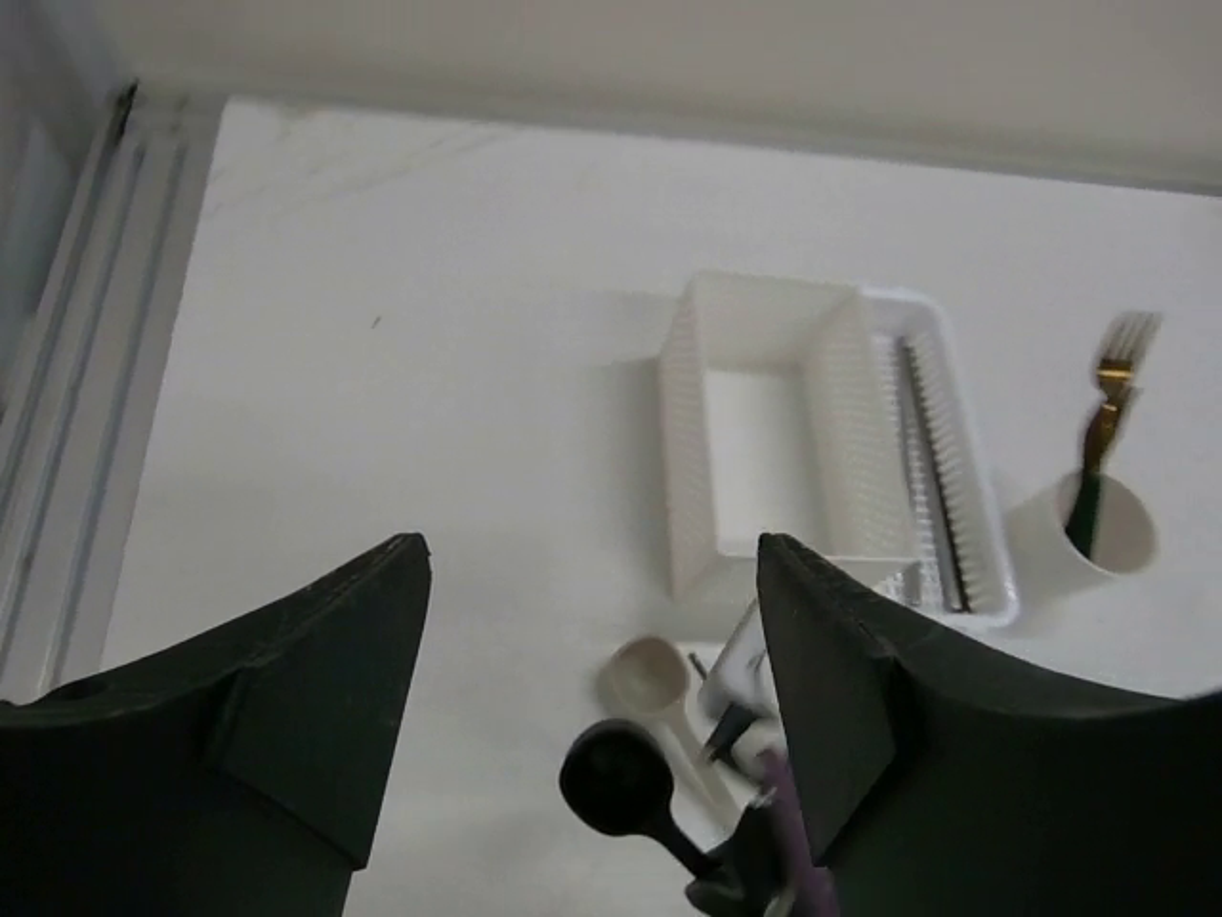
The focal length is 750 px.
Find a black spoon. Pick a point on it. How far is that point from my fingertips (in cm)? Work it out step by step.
Where the fingertips would meet: at (586, 550), depth ≈ 14.9 cm
Black spoon: at (617, 782), depth ≈ 31.6 cm
Ahead = object depth − fingertip depth = 31.6 − 14.9 = 16.7 cm
Right of the fingertips ≈ 0.6 cm
Down from the fingertips ≈ 11.7 cm
Straight-line distance = √(ahead² + right² + down²) = √(16.7² + 0.6² + 11.7²) = 20.4 cm
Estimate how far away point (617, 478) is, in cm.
51.8
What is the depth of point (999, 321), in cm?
65.3
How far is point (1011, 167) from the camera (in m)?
0.76
